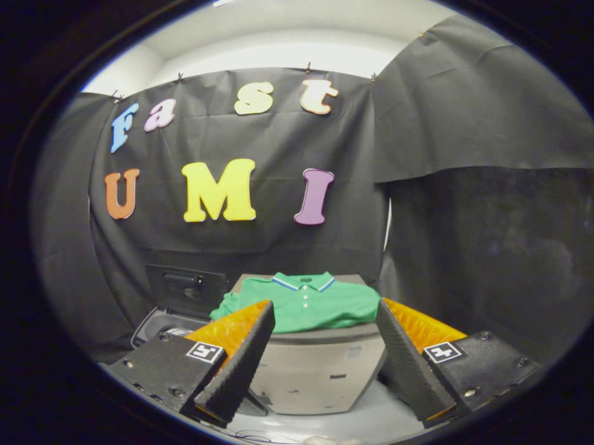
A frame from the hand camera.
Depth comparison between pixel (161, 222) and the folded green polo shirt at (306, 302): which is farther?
Pixel (161, 222)
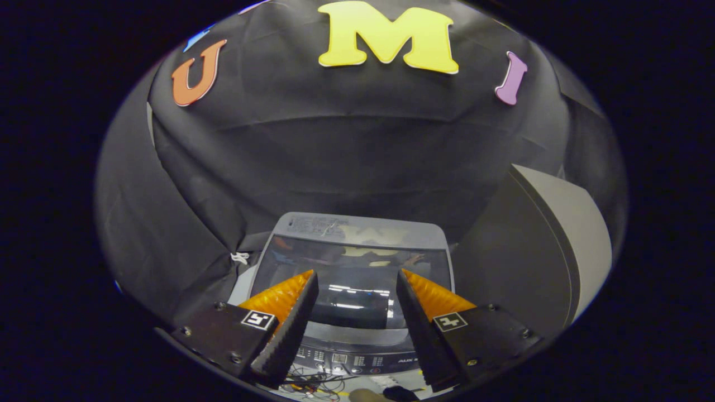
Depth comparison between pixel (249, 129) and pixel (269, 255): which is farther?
Pixel (249, 129)
